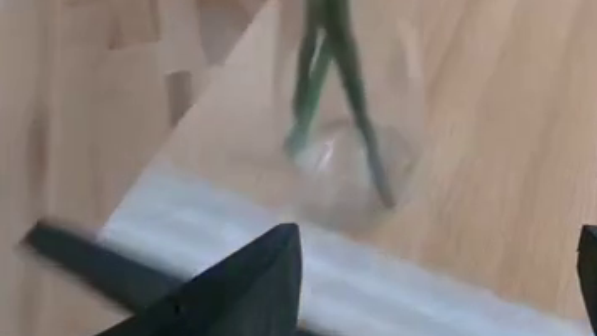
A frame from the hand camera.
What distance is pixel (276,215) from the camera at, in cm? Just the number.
22.6
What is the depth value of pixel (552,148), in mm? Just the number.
224
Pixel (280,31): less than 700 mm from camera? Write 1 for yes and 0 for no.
1
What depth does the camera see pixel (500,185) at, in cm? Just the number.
21.9
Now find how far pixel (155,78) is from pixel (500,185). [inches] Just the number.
12.8
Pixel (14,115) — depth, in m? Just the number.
0.459
